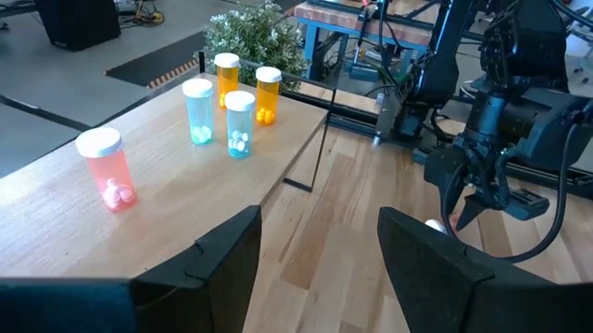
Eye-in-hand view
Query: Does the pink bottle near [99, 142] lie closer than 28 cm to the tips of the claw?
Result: yes
